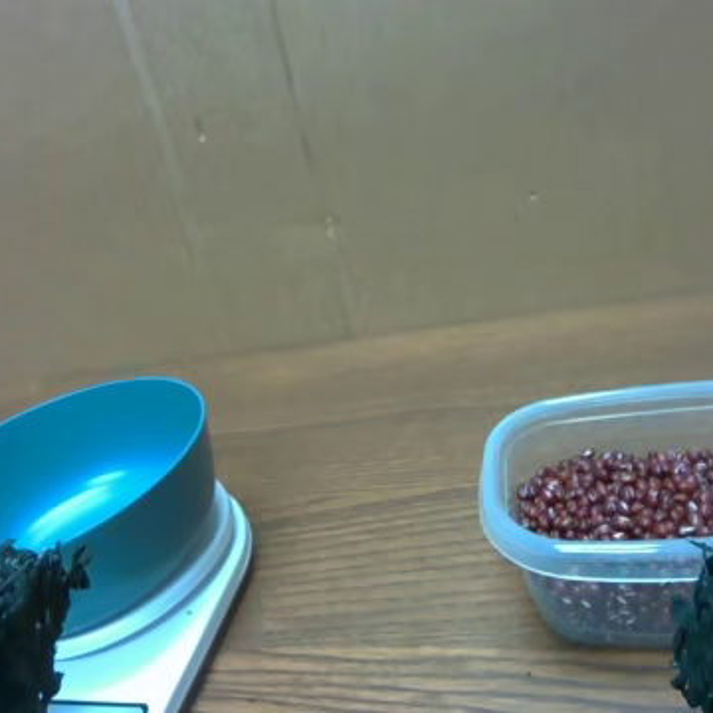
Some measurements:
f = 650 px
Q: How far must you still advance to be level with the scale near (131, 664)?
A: About 142 mm
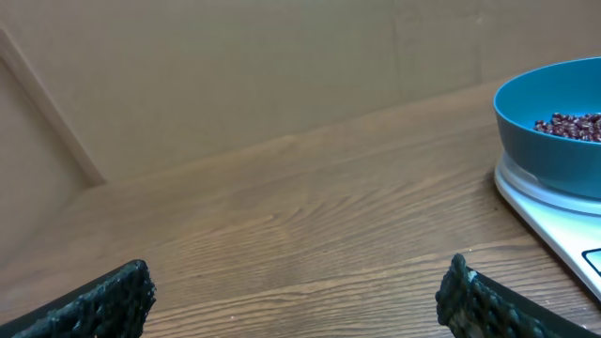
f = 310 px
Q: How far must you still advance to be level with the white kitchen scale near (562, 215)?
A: About 143 mm
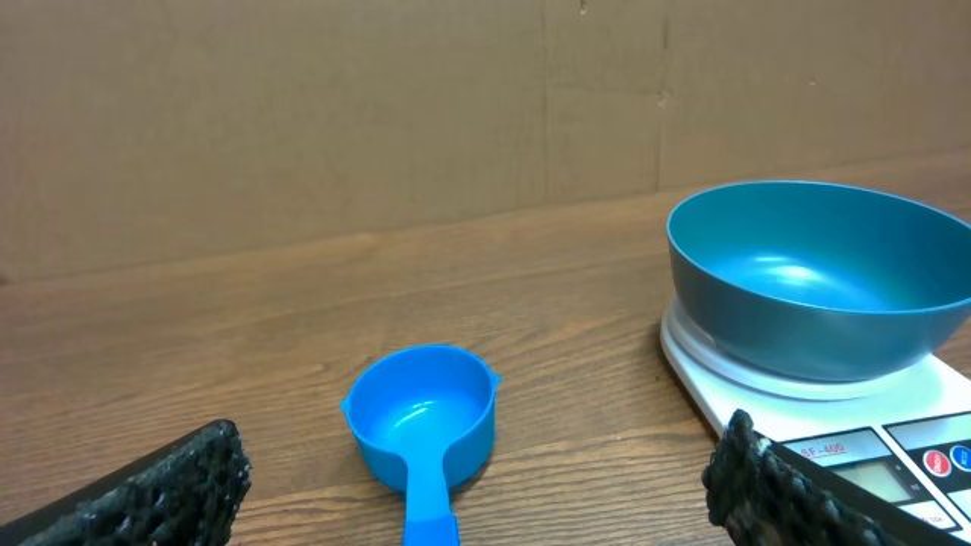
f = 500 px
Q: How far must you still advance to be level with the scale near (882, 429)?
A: About 131 mm
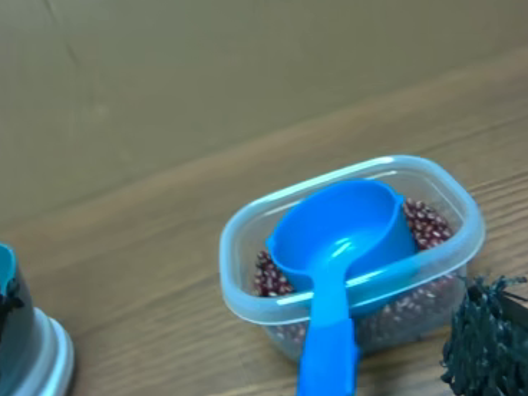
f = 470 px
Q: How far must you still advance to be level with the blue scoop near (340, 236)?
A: About 205 mm
